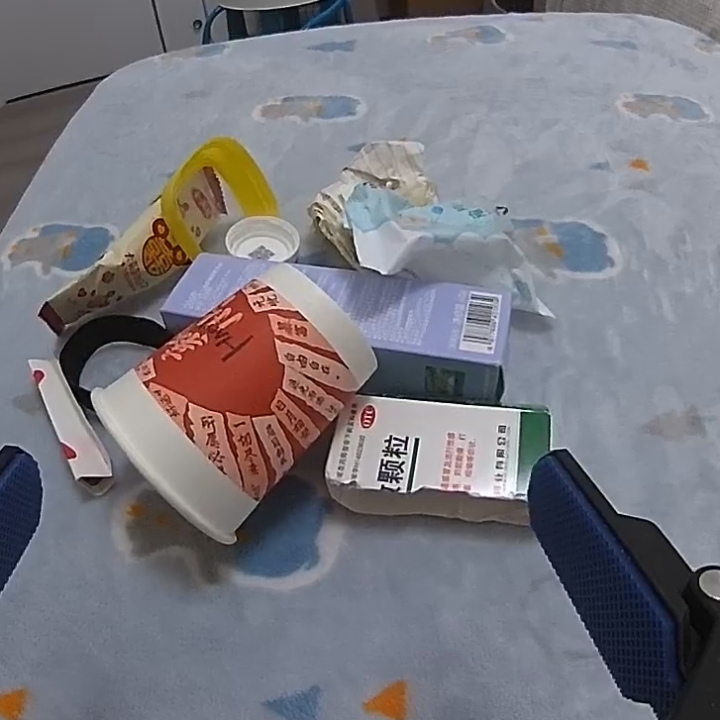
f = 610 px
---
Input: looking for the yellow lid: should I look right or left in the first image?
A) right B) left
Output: B)
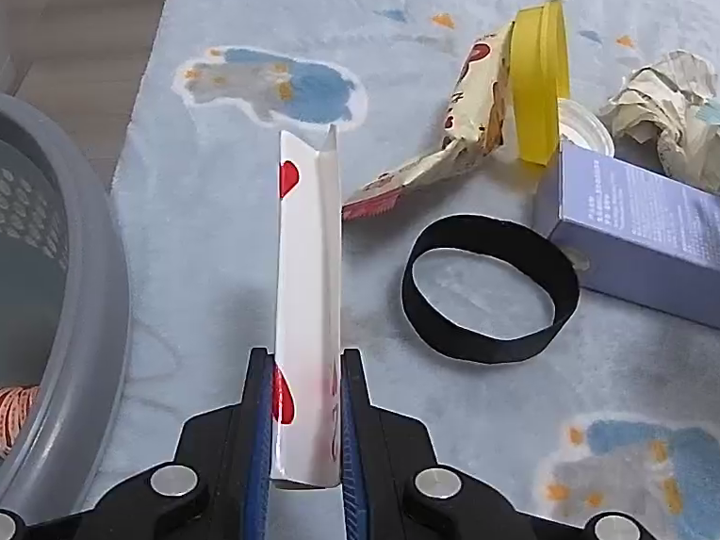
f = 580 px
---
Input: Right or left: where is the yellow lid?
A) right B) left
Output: A)
